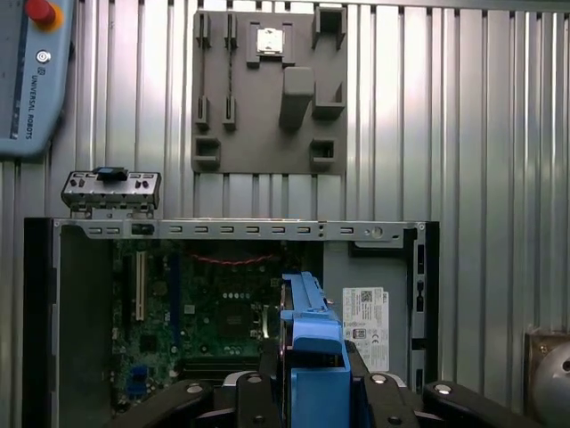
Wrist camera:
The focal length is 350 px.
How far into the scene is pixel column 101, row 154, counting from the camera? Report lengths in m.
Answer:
About 0.47 m from the camera.
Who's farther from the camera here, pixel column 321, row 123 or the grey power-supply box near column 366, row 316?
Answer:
Pixel column 321, row 123, I'd say.
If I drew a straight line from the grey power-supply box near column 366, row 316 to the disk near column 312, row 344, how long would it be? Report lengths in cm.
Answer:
Around 21 cm, point to point.
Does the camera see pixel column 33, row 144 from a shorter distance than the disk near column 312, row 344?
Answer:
No.
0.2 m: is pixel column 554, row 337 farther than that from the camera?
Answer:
Yes.
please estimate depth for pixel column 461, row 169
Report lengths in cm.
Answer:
48 cm.
